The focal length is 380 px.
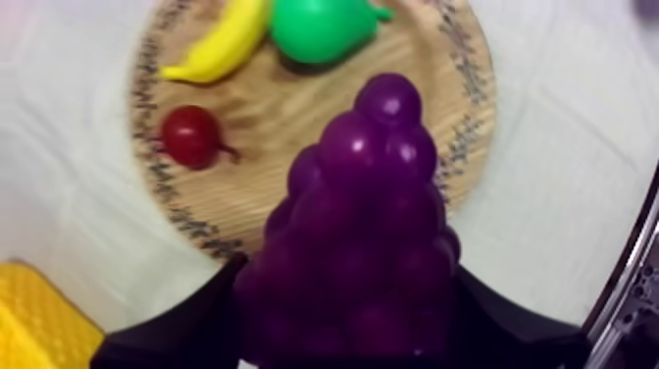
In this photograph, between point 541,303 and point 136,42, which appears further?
point 136,42

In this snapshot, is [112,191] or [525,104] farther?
[112,191]

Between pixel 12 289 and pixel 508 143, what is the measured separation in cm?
49.2

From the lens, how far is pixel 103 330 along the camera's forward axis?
13.76 inches

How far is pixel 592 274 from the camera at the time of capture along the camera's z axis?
0.939 ft

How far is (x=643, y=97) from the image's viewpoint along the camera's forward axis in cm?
27.1

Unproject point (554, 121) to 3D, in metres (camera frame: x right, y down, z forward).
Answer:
(0.197, -0.058, 0.287)

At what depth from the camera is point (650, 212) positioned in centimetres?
27.5

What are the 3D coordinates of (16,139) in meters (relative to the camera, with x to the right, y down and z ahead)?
(-0.400, -0.061, 0.359)

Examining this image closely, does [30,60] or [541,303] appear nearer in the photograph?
[541,303]

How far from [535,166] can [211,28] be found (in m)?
0.313

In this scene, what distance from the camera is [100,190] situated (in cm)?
34.3

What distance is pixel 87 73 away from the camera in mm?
340

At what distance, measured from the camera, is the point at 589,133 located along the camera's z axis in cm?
28.2

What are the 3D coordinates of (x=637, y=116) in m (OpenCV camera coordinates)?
(0.300, -0.069, 0.273)

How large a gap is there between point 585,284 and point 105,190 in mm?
481

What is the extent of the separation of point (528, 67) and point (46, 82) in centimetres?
51.7

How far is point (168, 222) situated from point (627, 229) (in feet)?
1.446

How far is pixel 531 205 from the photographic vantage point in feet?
0.962

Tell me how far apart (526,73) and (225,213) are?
0.951ft

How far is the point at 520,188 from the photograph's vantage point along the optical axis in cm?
29.4
